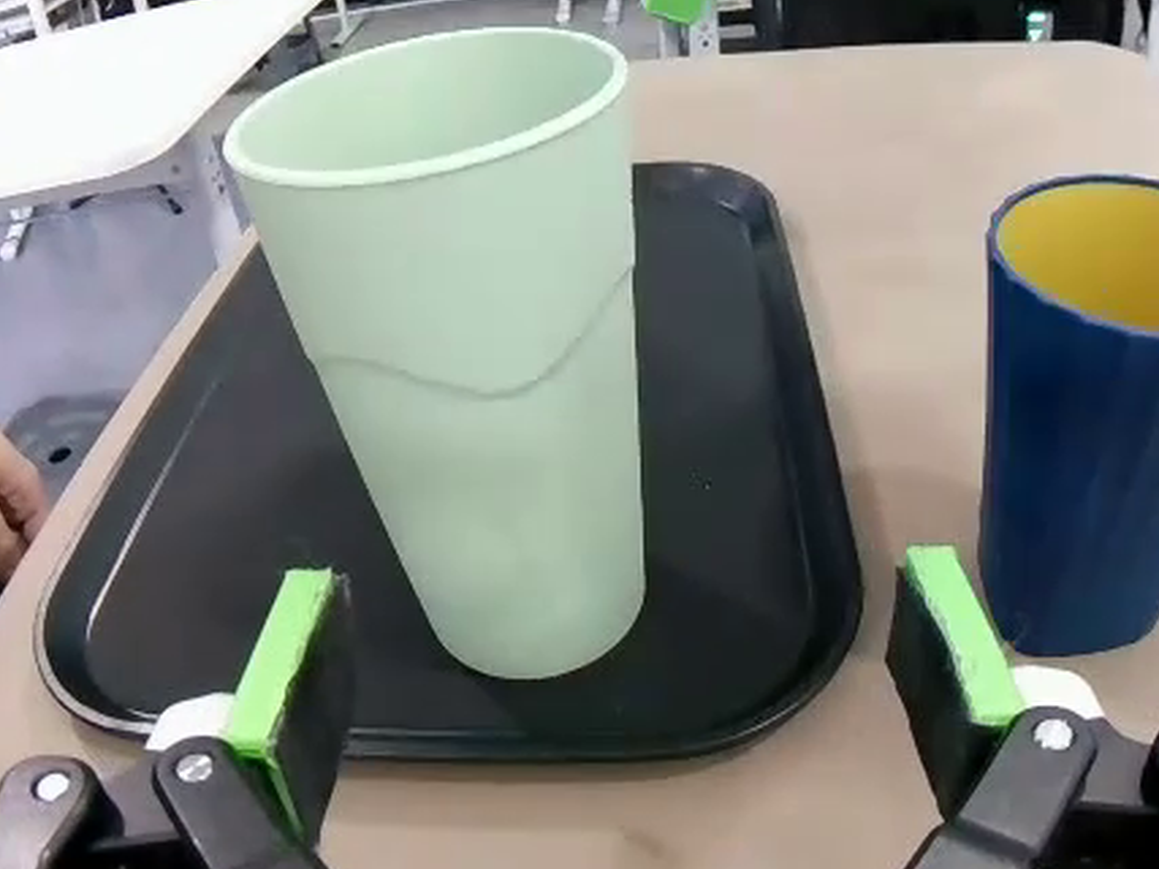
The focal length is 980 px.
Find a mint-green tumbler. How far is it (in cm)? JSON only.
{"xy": [435, 183], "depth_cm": 16.6}
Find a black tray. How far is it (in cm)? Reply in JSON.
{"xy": [234, 490], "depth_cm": 34.1}
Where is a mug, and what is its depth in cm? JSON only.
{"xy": [1146, 300], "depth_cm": 24.1}
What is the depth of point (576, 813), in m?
0.225
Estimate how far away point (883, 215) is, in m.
0.469
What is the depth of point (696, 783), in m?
0.229
